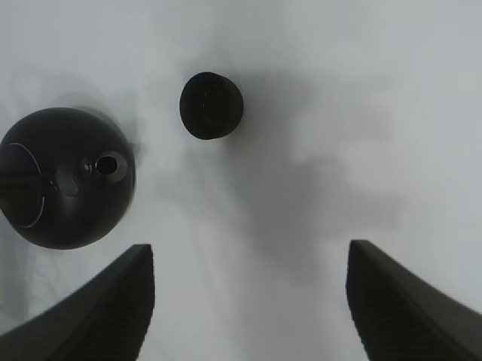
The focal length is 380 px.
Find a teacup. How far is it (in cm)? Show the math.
Pixel: (212, 105)
Endpoints: (211, 72), (211, 139)
Size in pixels = 139 - 72 = 67 px
Real size ≈ 4.9 cm
Distance from the camera = focal length * real size / size in pixels = 380 * 4.9 / 67 = 27.8 cm
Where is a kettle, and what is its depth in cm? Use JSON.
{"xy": [68, 177], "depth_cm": 29.3}
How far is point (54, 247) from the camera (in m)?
0.325
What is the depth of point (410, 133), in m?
0.245
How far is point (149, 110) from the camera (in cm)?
34.7
